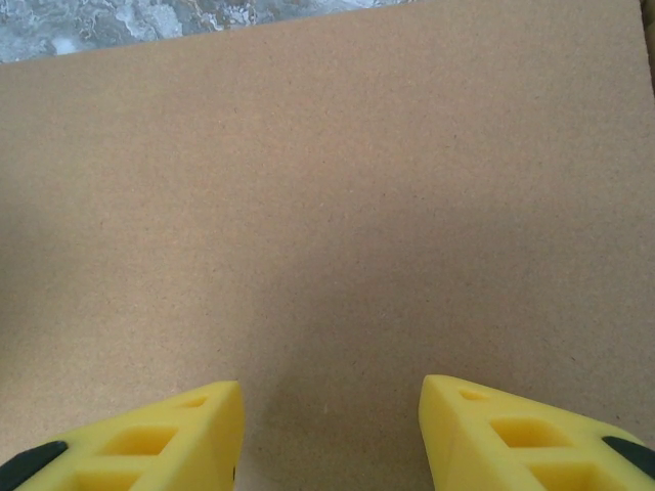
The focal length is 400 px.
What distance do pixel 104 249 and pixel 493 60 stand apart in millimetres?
128

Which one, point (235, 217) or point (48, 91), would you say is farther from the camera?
point (48, 91)

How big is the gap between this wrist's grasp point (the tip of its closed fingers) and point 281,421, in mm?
19

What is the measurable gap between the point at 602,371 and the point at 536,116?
0.065 m

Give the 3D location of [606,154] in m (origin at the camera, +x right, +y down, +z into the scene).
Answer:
(0.070, -0.023, 0.100)

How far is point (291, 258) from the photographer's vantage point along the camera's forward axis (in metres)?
0.111

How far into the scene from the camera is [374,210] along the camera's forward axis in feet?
0.356

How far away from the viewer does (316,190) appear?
113 mm

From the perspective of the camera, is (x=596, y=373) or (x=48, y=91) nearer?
(x=596, y=373)

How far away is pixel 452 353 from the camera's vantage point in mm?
96

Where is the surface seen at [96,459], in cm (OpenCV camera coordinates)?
(-3.5, 3.2, 6.0)

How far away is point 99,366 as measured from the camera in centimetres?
11.7

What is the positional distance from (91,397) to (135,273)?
38 millimetres

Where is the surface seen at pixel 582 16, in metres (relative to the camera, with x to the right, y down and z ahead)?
(0.070, -0.063, 0.109)

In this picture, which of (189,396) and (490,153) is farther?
(490,153)

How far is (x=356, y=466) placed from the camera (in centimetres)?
9.7

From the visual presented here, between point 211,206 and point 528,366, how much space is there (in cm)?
9.5

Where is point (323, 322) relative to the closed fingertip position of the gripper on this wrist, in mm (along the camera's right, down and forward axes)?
(-2, -15, 12)

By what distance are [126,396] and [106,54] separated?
0.118 metres

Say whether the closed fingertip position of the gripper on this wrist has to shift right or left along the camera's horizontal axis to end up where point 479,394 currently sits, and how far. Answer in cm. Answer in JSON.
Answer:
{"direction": "right", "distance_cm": 2.9}

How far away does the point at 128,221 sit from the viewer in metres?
0.125

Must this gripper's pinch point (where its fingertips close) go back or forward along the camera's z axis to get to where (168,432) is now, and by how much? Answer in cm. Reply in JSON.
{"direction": "back", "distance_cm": 2.2}

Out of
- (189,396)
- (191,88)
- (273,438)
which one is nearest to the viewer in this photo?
(189,396)

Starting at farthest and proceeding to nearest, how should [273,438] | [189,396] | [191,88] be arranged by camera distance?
1. [191,88]
2. [273,438]
3. [189,396]

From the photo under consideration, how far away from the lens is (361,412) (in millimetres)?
99

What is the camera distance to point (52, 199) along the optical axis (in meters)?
0.134

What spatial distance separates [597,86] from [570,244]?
0.145ft
